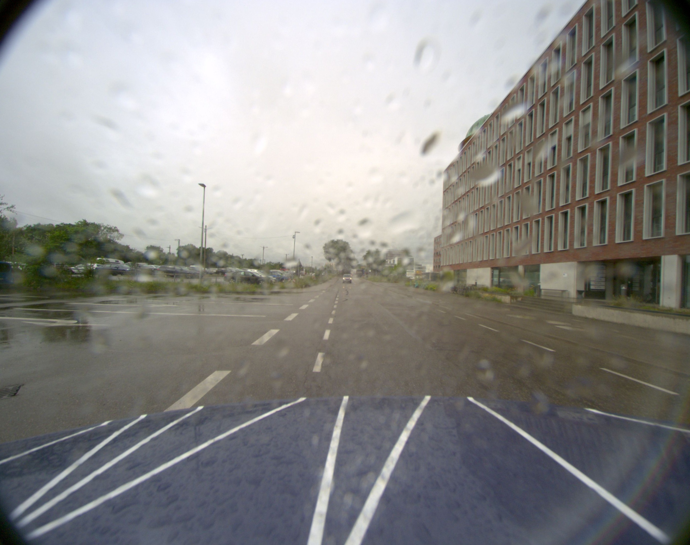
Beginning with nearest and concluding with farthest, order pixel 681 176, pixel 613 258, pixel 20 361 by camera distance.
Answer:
pixel 20 361 → pixel 681 176 → pixel 613 258

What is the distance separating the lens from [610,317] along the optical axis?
34.3ft

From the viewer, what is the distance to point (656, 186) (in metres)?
12.8

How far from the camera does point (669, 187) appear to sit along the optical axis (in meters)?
12.0

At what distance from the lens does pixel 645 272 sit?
16.9m

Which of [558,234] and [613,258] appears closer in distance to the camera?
[613,258]

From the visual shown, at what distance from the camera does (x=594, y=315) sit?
36.6 ft

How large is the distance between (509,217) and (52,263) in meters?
38.6

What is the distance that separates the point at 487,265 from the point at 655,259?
48.4 ft

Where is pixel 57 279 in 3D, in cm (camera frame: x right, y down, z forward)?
(-2101, 33, 1763)

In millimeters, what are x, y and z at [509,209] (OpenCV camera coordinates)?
(16876, -6753, 25033)

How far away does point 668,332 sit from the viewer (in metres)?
8.50

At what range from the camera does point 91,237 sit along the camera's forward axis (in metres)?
17.8

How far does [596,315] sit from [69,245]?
32.0 metres

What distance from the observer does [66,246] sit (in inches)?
685

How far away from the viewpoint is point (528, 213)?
22.3m

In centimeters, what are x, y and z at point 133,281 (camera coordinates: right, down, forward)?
(-1675, 53, 1909)

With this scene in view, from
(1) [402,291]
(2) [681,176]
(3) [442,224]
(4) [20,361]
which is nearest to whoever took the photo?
(4) [20,361]

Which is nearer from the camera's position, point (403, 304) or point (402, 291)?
point (403, 304)

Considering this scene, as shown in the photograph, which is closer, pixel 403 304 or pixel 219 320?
pixel 219 320

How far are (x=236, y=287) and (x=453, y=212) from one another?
3507 cm

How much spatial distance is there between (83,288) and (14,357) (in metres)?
17.1

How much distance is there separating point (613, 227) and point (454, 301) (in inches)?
392
